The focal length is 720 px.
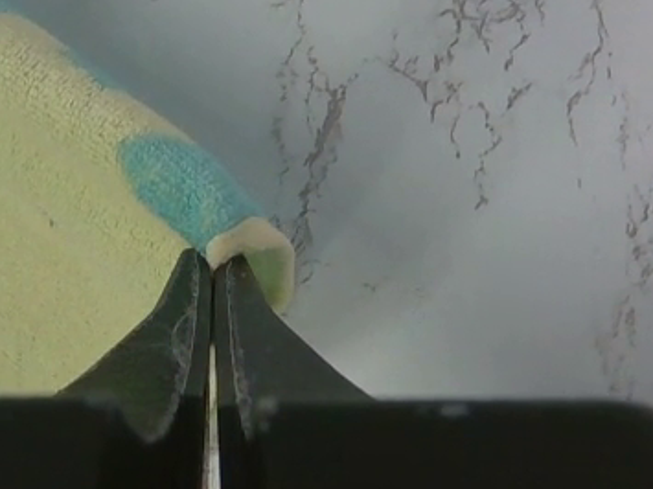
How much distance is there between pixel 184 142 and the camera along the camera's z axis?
15.4 cm

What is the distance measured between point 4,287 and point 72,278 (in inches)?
1.04

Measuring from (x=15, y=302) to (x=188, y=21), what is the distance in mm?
112

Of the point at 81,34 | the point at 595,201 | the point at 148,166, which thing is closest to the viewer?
the point at 148,166

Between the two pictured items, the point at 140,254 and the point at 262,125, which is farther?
the point at 262,125

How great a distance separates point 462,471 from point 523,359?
19.3cm

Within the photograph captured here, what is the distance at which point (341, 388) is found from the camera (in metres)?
0.086

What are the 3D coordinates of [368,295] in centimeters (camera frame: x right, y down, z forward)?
(1.2, 1.5, 22.5)

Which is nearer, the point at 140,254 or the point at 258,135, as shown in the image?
the point at 140,254

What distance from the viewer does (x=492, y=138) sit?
222mm

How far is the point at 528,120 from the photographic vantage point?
22.1 cm

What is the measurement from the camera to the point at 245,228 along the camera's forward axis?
0.475 feet

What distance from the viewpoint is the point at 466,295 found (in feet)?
0.729

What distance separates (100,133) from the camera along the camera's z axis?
0.154m

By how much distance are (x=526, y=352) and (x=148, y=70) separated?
0.486 feet

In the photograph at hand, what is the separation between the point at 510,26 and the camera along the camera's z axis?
0.729 ft

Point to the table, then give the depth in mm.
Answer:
[525, 8], 222 mm

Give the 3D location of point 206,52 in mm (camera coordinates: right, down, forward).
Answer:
(-40, -64, 233)
